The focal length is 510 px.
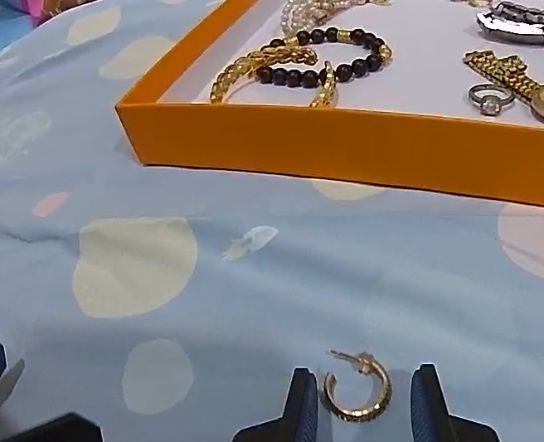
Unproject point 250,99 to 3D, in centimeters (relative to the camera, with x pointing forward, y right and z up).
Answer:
(24.5, -1.2, 5.9)

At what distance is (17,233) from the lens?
217mm

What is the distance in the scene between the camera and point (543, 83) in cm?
20.8

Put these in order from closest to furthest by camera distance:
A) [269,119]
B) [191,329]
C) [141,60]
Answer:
[191,329] → [269,119] → [141,60]

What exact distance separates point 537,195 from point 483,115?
0.190 ft

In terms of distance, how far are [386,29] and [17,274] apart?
0.224 metres

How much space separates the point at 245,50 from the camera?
282mm

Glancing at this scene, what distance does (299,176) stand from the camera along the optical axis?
0.193 m

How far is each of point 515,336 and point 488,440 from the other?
0.172ft

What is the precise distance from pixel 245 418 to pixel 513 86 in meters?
0.177

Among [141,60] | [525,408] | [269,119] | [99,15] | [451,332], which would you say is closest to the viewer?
[525,408]

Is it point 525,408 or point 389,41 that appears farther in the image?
point 389,41

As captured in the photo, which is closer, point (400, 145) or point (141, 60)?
point (400, 145)

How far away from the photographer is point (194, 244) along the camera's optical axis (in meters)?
0.181

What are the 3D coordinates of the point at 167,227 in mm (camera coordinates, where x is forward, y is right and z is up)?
(190, -39, -2)

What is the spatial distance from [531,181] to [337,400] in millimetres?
94

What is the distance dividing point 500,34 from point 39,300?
0.251 metres

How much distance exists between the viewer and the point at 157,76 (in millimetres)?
226

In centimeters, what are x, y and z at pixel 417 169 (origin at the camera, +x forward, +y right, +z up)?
(16.8, 4.8, 1.8)

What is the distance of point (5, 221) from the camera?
22.5 cm

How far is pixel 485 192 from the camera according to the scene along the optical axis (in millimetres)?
162

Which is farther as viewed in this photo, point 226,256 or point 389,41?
point 389,41

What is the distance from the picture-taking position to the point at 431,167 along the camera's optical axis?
0.542ft
